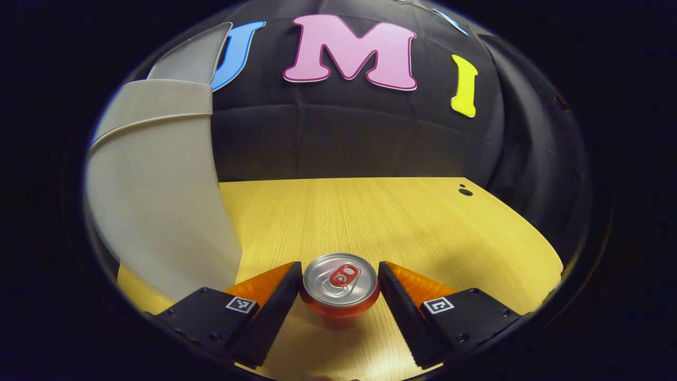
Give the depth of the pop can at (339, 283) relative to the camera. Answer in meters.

0.113 meters.

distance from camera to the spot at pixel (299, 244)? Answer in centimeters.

29.3 centimeters.

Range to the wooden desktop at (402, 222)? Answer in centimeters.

35.0 centimeters.

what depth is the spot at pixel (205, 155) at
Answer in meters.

0.156 meters.

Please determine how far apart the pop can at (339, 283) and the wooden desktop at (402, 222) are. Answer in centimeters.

27.6 centimeters.

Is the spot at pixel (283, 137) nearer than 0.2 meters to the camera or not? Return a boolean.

False

